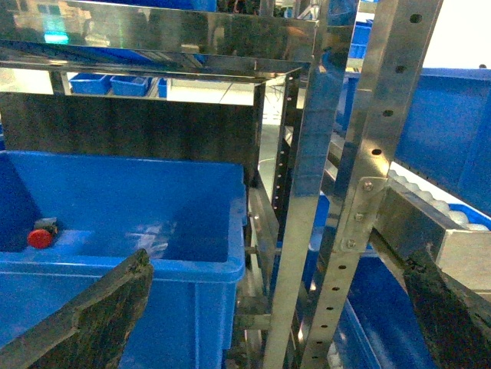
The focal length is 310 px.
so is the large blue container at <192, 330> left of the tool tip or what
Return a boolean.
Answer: True
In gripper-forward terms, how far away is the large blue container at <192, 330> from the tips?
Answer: 5.2 in.
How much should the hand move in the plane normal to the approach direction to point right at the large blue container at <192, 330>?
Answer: 2.9 in left; 9.2 in down.
